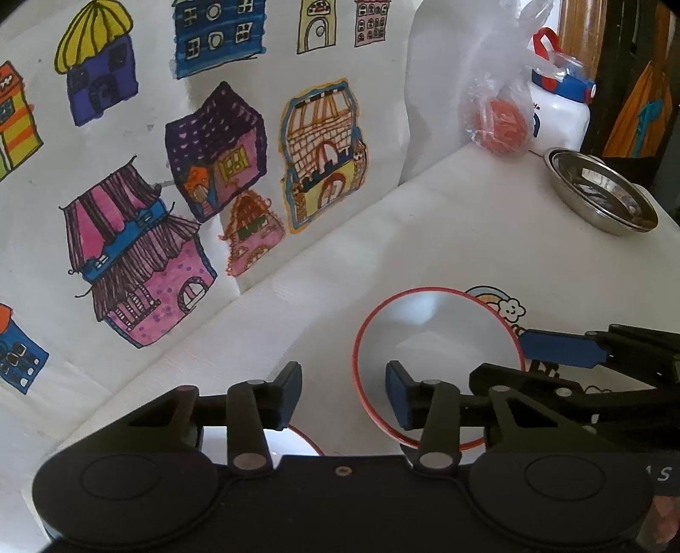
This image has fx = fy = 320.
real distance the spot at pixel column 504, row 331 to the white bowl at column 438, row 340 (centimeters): 4
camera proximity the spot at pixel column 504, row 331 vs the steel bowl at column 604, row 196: spot at pixel column 504, row 331
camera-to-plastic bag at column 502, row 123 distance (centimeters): 31
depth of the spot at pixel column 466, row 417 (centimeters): 9
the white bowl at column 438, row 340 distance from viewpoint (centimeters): 18
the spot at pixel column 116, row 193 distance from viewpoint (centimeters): 12
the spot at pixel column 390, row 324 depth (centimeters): 17
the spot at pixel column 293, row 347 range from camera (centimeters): 19
